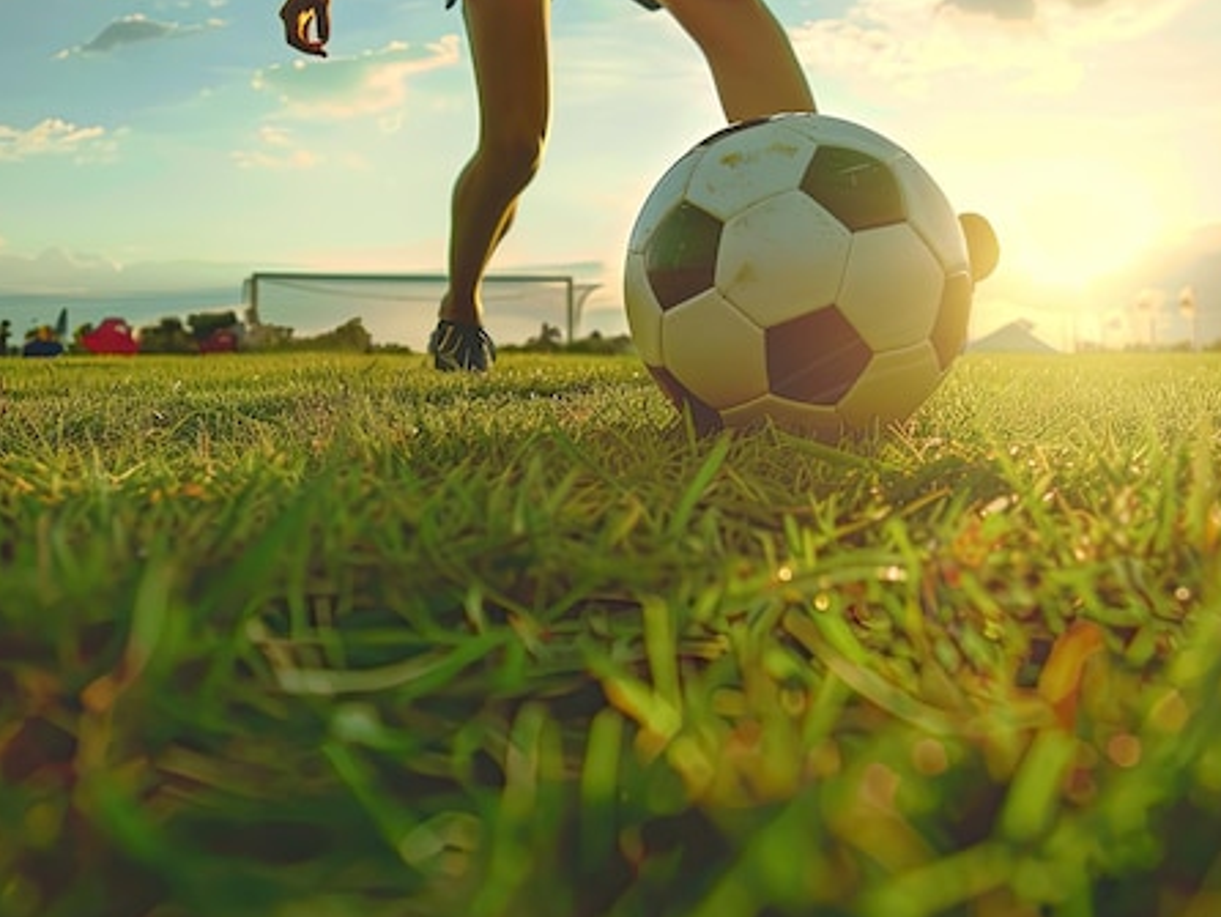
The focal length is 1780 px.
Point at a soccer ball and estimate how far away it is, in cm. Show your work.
Location: (800, 277)
Opposite edges: (625, 286), (992, 266)
Size in pixels = sqrt((992 - 625)^2 + (286 - 266)^2) = 368 px
Real size ≈ 23.0 cm
Distance from the camera = focal length * real size / size in pixels = 1780 * 23.0 / 368 = 111.2 cm
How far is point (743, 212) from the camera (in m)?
1.10
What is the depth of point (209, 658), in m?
0.72
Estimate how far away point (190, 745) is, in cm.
70.3
